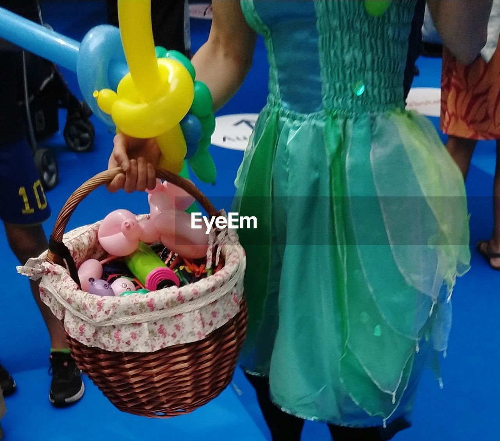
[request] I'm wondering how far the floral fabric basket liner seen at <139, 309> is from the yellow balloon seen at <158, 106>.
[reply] 1.1 feet
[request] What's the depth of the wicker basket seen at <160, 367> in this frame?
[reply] 4.3 feet
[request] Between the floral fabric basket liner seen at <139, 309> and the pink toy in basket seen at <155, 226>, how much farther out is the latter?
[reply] 1.1 feet
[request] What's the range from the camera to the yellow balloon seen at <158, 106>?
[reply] 4.2 feet
